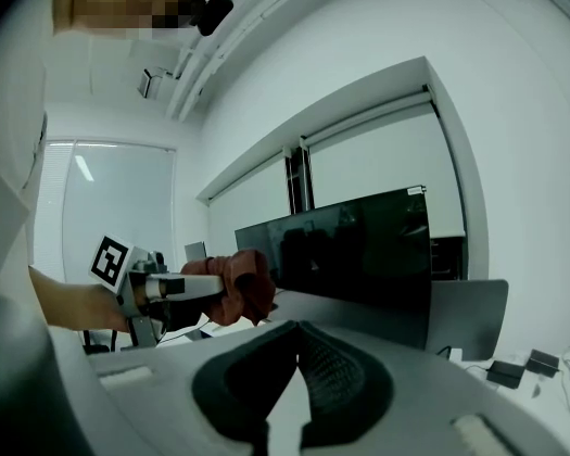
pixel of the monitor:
352,257
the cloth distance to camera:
20.1 cm
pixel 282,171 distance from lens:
104.0 cm
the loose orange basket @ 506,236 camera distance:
not found
